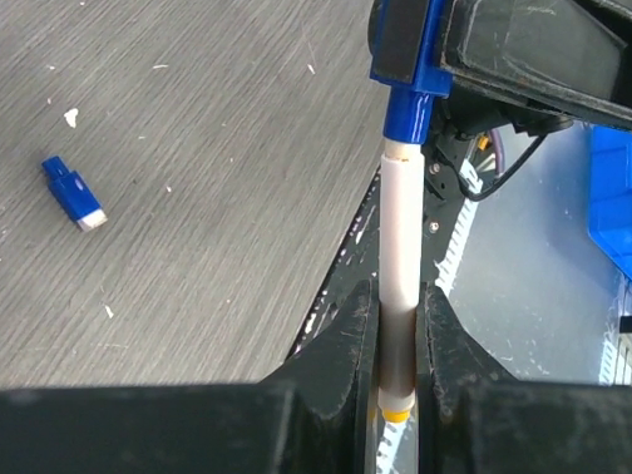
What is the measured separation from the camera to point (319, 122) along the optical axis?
42.6 centimetres

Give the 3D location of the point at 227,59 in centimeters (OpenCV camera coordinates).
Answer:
(-5.8, -12.1, 37.9)

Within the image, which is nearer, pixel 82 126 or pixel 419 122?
pixel 419 122

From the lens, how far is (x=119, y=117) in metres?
0.33

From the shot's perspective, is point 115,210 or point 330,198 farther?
point 330,198

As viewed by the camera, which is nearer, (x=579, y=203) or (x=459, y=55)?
(x=459, y=55)

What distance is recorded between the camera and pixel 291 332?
0.38 m

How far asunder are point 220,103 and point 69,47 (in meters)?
0.09

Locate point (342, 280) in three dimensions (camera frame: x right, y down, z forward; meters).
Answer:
(0.022, 0.033, 0.419)

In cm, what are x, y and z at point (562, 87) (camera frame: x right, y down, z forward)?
(5.5, -3.4, 11.4)

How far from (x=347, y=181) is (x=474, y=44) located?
342 millimetres

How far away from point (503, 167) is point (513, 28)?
0.51 m

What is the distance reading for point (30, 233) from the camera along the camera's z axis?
11.47 inches

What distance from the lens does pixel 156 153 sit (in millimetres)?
338

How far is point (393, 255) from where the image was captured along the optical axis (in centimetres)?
11.2

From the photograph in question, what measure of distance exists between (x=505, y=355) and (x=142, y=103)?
41.8 centimetres

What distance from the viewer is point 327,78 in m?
0.44

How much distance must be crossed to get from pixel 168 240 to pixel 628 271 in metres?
0.71

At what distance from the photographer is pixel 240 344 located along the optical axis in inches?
14.02

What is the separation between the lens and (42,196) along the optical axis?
29.7 cm

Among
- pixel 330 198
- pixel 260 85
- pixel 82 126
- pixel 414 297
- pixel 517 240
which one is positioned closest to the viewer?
pixel 414 297

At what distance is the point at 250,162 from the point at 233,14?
0.11 meters

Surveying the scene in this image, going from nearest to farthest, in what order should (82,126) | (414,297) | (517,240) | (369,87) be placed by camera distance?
(414,297)
(82,126)
(369,87)
(517,240)
